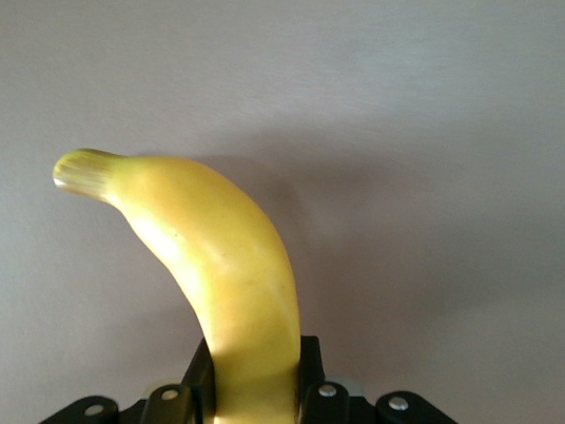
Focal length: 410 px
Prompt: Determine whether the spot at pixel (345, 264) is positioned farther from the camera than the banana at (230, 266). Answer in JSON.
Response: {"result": true}

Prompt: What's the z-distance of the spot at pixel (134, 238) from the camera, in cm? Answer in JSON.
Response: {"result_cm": 20}

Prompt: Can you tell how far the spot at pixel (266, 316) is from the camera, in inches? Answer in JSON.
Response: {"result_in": 5}

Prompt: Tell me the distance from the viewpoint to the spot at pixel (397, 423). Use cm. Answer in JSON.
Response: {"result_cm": 10}

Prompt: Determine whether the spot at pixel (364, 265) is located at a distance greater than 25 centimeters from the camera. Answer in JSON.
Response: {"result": false}

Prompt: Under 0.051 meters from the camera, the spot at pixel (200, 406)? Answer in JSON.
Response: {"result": false}

